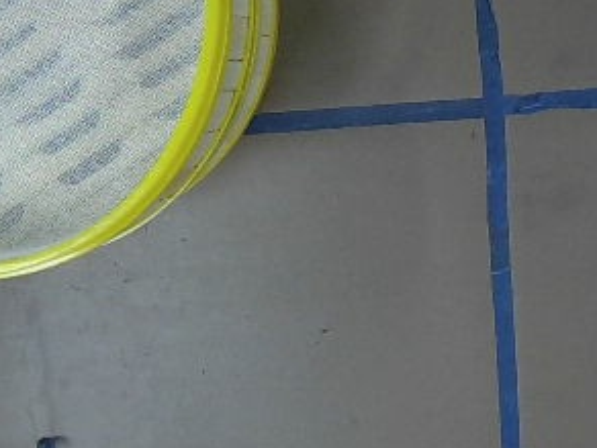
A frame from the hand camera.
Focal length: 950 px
<question>Depth of the spot at pixel (569, 17) from the viewer?
[A] 18 centimeters
[B] 28 centimeters
[C] 45 centimeters
[D] 11 centimeters</question>
<answer>C</answer>
<question>Can you tell how far the spot at pixel (356, 262) is from the camera?
[A] 48 centimeters
[B] 24 centimeters
[C] 12 centimeters
[D] 6 centimeters</question>
<answer>A</answer>
<question>In the actual world, the spot at pixel (35, 5) is how far from the spot at pixel (356, 262)?
[A] 102 centimeters
[B] 19 centimeters
[C] 34 centimeters
[D] 59 centimeters</question>
<answer>B</answer>
<question>Can you tell how far the spot at pixel (35, 5) is from the camera?
[A] 39 centimeters
[B] 79 centimeters</question>
<answer>A</answer>
<question>What's the z-distance of the spot at pixel (244, 5) from the camera?
[A] 9 centimeters
[B] 4 centimeters
[C] 19 centimeters
[D] 38 centimeters</question>
<answer>D</answer>
<question>Is the spot at pixel (381, 330) less than 120 centimeters away from where the picture was taken?
[A] Yes
[B] No</question>
<answer>A</answer>
<question>For this image, determine the depth of the spot at pixel (164, 31).
[A] 19 centimeters
[B] 39 centimeters</question>
<answer>B</answer>
